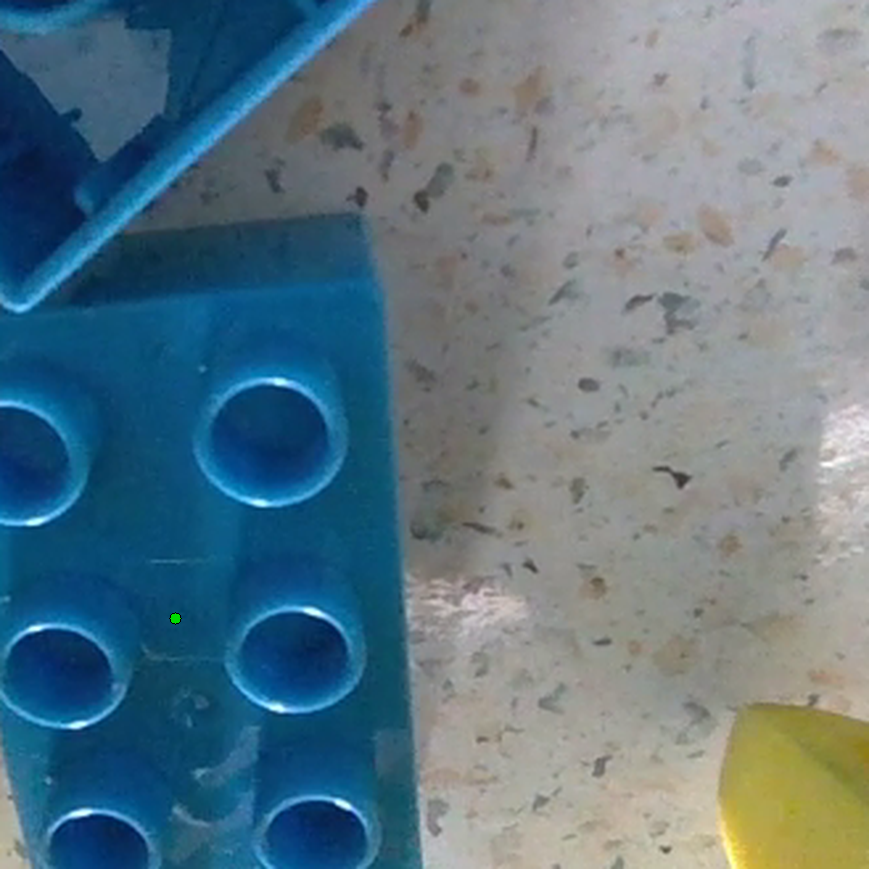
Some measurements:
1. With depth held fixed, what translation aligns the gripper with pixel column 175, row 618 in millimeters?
9 left; 25 up
